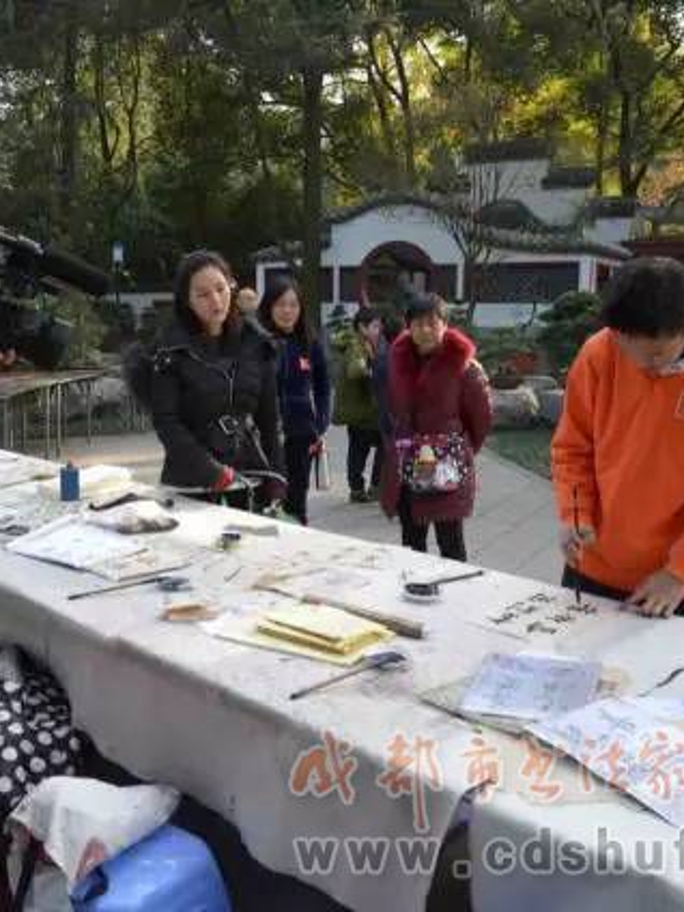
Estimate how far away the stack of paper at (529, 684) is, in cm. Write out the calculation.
Edges: (467, 682), (596, 697)
Real size ≈ 26.4 cm
Apparent size = √((596 − 467)² + (697 − 682)²) = 130 px
Focal length ≈ 970 px
Depth = focal length × real size ÷ apparent size = 970 × 26.4 ÷ 130 = 197.0 cm
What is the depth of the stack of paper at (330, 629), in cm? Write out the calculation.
Edges: (263, 614), (379, 642)
Real size ≈ 28.3 cm
Apparent size = √((379 − 263)² + (642 − 614)²) = 119 px
Depth = focal length × real size ÷ apparent size = 970 × 28.3 ÷ 119 = 230.7 cm
